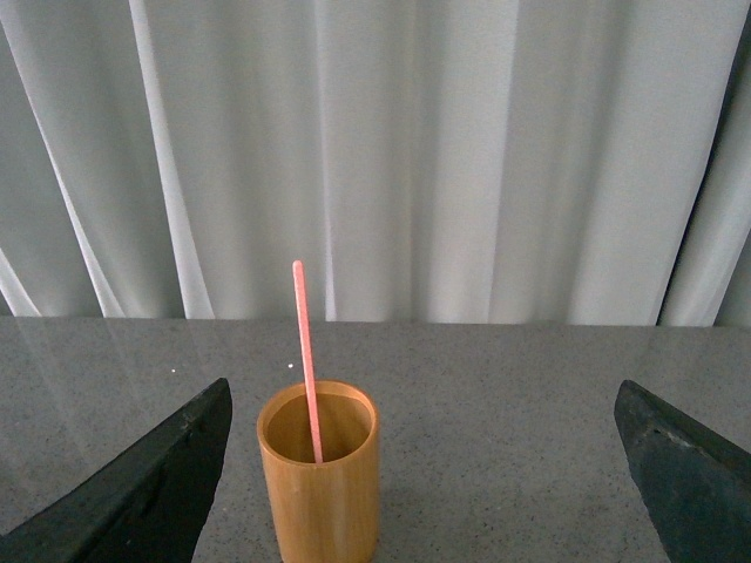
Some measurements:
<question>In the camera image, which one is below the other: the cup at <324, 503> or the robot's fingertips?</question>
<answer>In the camera image, the cup at <324, 503> is below the robot's fingertips.</answer>
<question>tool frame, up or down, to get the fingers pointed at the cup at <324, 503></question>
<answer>It's down in the gripper's frame.</answer>
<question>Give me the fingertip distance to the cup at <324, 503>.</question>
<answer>9 inches in a straight line.</answer>
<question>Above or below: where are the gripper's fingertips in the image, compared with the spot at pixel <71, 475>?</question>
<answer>The gripper's fingertips appear above the spot at pixel <71, 475> in the image.</answer>
